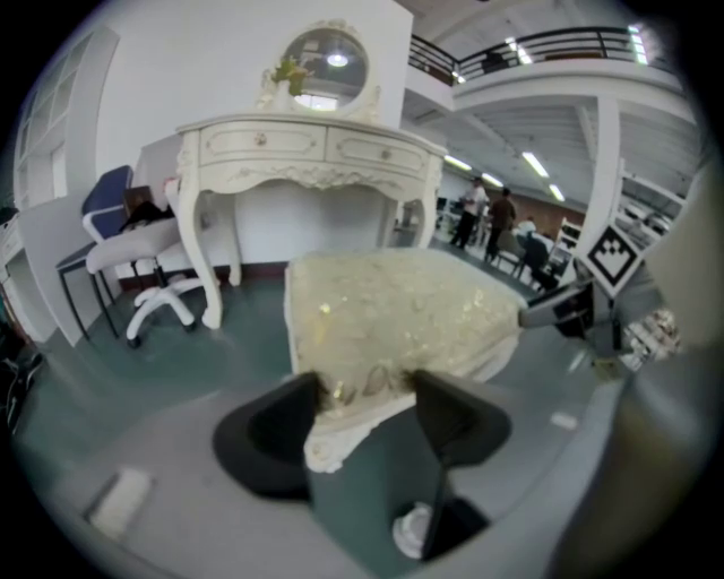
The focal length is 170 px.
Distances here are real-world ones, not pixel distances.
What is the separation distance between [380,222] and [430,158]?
529mm

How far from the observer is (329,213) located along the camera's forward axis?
93.1 centimetres

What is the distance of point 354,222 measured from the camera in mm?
1007

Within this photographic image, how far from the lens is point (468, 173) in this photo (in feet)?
14.161

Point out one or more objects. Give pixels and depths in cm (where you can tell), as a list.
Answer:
- white office chair (137,255)
- oval mirror (325,69)
- cream dressing table (307,153): 42.9 cm

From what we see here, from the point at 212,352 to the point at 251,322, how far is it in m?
0.200

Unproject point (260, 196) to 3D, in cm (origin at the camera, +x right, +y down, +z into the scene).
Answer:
(-53.1, -50.5, 75.9)

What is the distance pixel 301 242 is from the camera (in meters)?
0.966

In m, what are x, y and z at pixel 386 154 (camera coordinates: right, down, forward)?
(0.087, -0.467, 0.486)

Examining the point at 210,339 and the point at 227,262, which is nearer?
the point at 210,339

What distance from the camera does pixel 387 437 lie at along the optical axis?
372 mm

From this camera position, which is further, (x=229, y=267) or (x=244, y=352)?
(x=229, y=267)

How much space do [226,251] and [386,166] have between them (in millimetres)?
877

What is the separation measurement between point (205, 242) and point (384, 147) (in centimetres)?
97.1

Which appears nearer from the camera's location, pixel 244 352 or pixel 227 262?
pixel 244 352

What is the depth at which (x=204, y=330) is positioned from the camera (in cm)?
54.9

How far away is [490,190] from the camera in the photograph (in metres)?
5.004

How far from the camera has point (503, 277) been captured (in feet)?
5.433
